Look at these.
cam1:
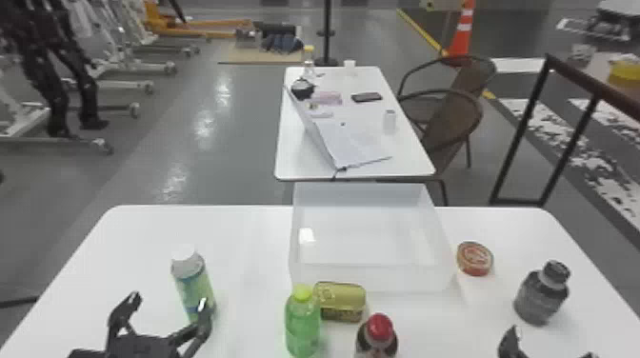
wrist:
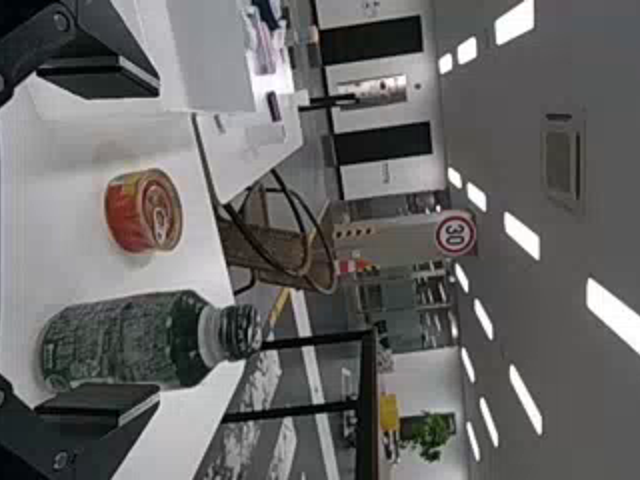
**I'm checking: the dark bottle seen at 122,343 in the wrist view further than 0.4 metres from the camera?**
no

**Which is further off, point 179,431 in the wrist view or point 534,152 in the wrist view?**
point 534,152 in the wrist view

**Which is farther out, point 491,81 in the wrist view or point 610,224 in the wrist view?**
point 491,81 in the wrist view

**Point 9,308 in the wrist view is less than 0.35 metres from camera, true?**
yes

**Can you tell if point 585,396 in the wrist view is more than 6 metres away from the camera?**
no

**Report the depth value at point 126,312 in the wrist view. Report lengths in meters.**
0.29

